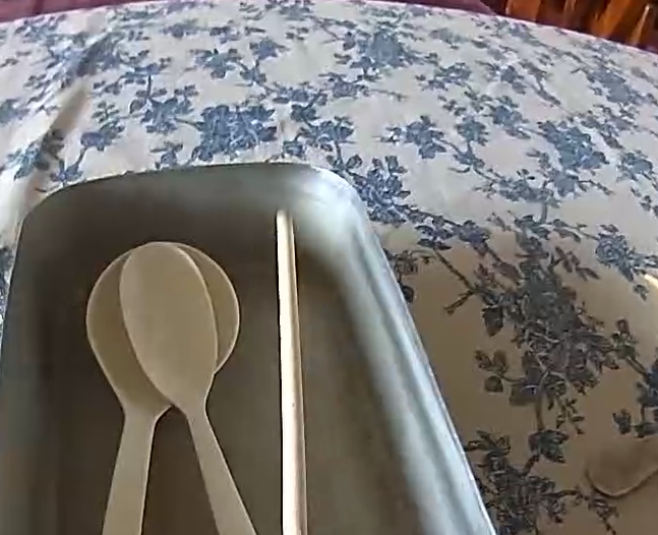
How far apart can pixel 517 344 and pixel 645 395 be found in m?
0.064

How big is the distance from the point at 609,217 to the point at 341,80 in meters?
0.205

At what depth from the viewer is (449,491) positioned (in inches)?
6.25

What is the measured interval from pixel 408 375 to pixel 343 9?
485 mm

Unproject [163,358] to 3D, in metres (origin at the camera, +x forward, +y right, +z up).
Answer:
(0.208, -0.057, -0.030)

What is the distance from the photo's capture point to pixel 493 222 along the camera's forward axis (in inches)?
12.91

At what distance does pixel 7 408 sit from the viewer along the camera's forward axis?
0.504ft

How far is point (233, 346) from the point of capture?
223mm

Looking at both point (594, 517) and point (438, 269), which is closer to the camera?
point (594, 517)

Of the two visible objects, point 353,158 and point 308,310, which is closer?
point 308,310

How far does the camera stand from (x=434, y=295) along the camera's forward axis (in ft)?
0.910

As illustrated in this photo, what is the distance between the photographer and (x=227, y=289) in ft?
0.761

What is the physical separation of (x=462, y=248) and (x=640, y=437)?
12.4 cm

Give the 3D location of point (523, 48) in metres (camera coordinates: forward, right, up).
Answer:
(0.572, 0.186, 0.225)

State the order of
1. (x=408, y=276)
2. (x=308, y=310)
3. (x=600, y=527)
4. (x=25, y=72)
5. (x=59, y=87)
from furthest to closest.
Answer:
(x=25, y=72), (x=59, y=87), (x=408, y=276), (x=308, y=310), (x=600, y=527)

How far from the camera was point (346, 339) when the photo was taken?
24.6 cm

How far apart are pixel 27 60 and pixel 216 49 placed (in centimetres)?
15.2

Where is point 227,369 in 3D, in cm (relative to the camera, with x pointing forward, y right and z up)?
(23.0, -3.8, -3.8)

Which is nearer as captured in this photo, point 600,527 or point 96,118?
point 600,527

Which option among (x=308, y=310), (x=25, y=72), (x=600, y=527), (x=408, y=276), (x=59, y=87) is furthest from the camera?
(x=25, y=72)

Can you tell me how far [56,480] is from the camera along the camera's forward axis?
0.184 m

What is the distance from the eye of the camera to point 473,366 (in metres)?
0.249

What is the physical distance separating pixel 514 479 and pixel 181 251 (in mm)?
148
